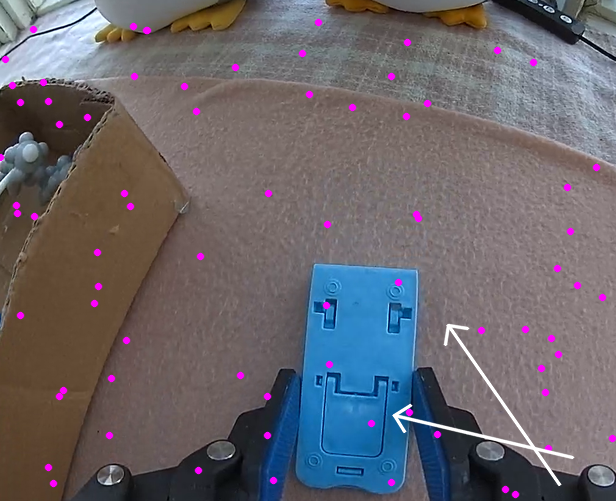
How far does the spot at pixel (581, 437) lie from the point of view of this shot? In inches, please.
Relative to the camera, the spot at pixel (581, 437) sits at a depth of 3.9 inches.
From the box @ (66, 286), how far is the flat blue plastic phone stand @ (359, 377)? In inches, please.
The vector from the box @ (66, 286) to the flat blue plastic phone stand @ (359, 377) has a length of 4.1 inches.
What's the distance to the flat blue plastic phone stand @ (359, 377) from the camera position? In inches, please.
The camera sees the flat blue plastic phone stand @ (359, 377) at a depth of 4.3 inches.
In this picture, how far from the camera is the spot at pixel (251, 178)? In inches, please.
From where the picture was taken, the spot at pixel (251, 178) is about 6.6 inches away.
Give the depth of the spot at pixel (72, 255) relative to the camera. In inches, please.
The camera's distance to the spot at pixel (72, 255) comes out to 4.3 inches.
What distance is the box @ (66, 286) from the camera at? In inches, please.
The box @ (66, 286) lies at roughly 4.4 inches from the camera.
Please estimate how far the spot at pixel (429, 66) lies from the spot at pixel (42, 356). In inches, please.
The real-world distance between the spot at pixel (429, 66) and the spot at pixel (42, 356) is approximately 8.8 inches.
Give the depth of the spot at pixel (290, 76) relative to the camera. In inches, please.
The depth at the spot at pixel (290, 76) is 7.7 inches.
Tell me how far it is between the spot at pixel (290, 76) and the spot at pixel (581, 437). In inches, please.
The spot at pixel (290, 76) and the spot at pixel (581, 437) sit about 8.7 inches from each other.
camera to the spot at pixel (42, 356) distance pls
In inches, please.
In camera coordinates, the spot at pixel (42, 356) has a depth of 4.1 inches.
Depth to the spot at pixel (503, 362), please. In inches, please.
The distance between the lens and the spot at pixel (503, 362) is 4.6 inches.
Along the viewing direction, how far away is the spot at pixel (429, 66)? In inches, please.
Looking through the camera, the spot at pixel (429, 66) is about 7.2 inches away.
